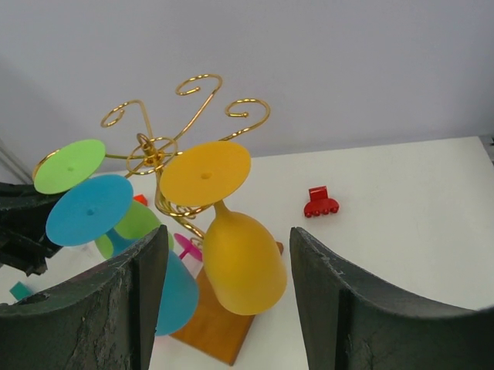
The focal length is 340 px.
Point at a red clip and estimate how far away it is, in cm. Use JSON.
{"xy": [321, 202], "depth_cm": 60.5}
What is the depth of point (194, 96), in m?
0.706
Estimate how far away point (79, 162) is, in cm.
32.7
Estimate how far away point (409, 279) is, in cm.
50.5
